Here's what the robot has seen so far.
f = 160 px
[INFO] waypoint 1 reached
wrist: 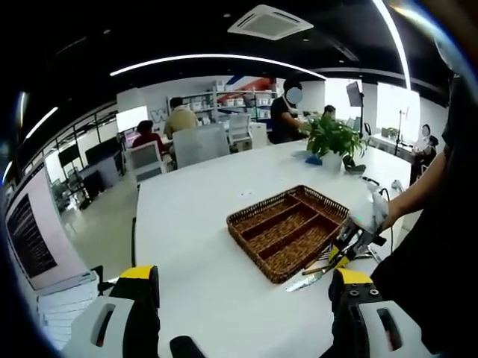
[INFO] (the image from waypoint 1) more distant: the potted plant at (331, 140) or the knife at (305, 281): The potted plant.
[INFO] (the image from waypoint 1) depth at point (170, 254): 39.0 cm.
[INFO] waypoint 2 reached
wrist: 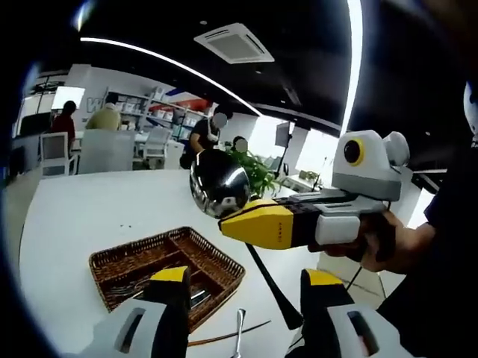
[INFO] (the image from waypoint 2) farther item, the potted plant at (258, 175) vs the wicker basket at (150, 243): The potted plant.
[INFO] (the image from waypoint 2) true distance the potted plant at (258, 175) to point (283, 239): 65.9 cm.
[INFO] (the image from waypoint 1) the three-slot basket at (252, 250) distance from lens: 36.4 cm.
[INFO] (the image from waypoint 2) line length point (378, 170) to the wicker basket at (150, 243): 50.5 cm.
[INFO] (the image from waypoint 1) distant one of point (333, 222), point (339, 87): Point (339, 87).
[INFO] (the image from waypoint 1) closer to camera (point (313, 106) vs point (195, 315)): Point (195, 315).
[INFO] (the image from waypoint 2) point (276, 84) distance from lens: 330.1 cm.
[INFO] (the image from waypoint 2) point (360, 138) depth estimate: 11.1 cm.
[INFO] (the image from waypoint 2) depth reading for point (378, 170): 9.5 cm.
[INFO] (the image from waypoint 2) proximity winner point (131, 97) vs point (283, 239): Point (283, 239).
